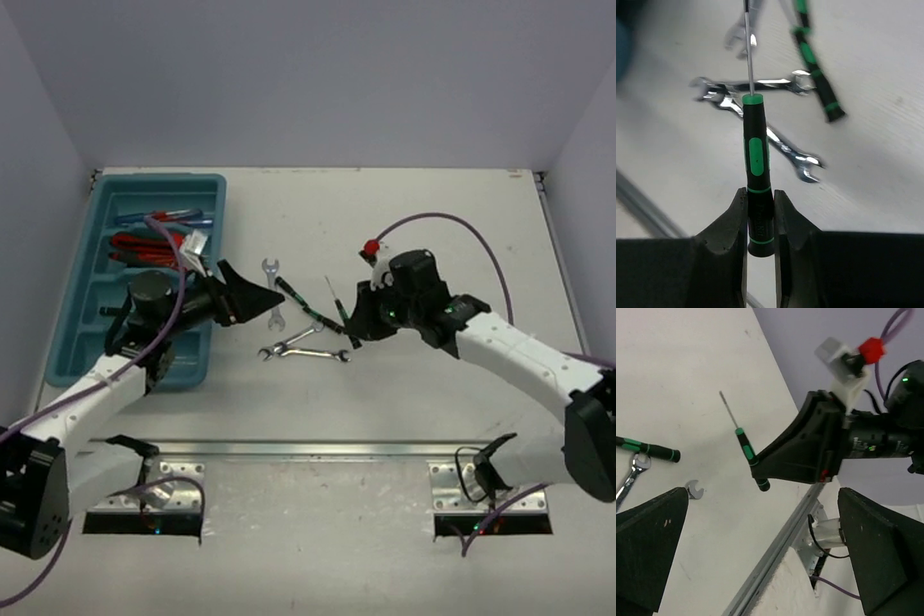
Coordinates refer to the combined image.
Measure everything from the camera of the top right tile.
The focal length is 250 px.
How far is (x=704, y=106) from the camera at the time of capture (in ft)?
0.98

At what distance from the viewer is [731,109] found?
28.4 cm

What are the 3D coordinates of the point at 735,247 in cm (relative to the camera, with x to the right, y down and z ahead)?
(-0.9, 2.5, 6.7)

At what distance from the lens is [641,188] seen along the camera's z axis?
352mm

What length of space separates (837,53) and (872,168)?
0.11m

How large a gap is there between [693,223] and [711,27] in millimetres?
239

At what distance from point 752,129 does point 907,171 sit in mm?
165

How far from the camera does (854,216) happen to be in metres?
0.24

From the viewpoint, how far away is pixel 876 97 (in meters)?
0.23

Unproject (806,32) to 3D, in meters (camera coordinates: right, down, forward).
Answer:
(0.035, -0.117, 0.243)

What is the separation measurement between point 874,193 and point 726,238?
19.2 centimetres

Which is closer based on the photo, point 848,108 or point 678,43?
point 848,108

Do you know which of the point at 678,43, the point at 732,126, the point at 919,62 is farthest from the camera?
the point at 678,43

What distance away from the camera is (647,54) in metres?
0.33

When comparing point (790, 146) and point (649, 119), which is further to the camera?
point (649, 119)

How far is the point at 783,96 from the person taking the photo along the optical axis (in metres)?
0.26

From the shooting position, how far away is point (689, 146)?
0.31 m
